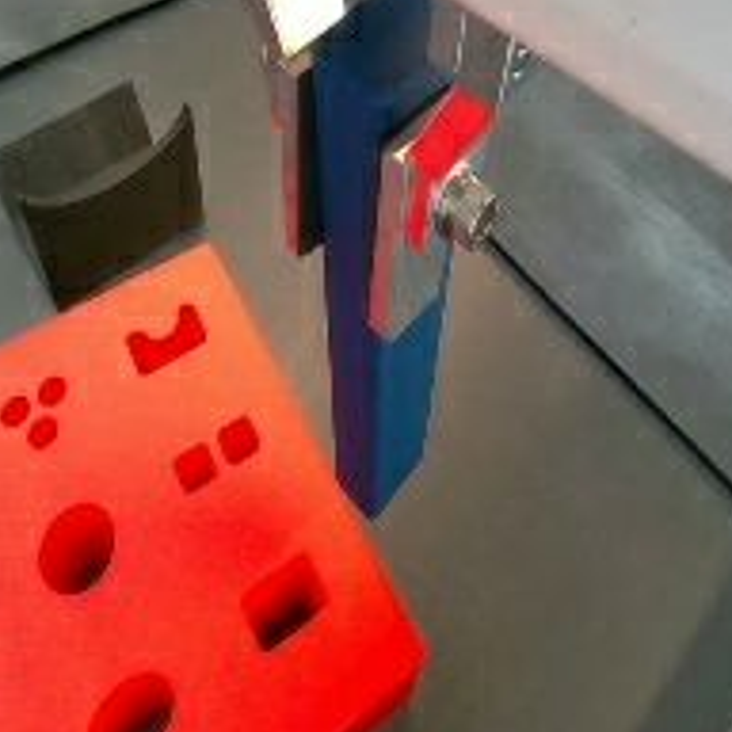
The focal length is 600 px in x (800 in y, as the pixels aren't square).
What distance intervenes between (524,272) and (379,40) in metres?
0.355

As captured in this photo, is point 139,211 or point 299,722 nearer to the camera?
point 299,722

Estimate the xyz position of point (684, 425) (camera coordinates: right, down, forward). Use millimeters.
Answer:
(203, 29, 395)

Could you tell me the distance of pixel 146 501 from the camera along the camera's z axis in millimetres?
287

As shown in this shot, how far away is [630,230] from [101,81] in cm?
44.8

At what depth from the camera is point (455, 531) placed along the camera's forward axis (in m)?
0.352

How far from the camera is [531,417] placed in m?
0.395

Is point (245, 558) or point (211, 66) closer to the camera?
point (245, 558)

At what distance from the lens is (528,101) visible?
457 millimetres

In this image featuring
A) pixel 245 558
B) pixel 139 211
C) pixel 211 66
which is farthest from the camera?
pixel 211 66

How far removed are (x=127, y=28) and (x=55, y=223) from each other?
0.272 m

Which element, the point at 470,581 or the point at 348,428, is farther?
the point at 470,581

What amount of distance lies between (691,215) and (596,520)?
0.164 m

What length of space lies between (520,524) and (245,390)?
17.1 centimetres

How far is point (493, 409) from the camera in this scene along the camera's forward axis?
0.395 m

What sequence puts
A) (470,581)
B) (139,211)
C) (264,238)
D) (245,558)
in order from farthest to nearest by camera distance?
(264,238)
(139,211)
(470,581)
(245,558)

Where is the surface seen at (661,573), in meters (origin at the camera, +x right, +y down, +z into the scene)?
(0.169, 0.090, 0.352)

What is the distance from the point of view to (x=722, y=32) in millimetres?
60

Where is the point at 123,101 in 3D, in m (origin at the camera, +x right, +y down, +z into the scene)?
(-0.193, -0.159, 0.464)

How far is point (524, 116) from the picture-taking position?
1.501 ft

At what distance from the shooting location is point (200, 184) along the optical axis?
43.6 centimetres

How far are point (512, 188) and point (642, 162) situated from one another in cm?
8.7

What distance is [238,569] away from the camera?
10.89 inches
